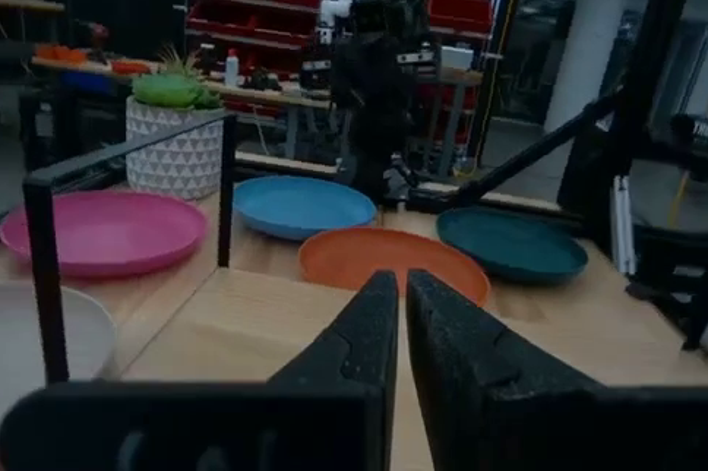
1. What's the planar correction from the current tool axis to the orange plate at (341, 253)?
3.7 cm to the left, then 17.7 cm down
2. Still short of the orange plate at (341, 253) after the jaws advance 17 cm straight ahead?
yes
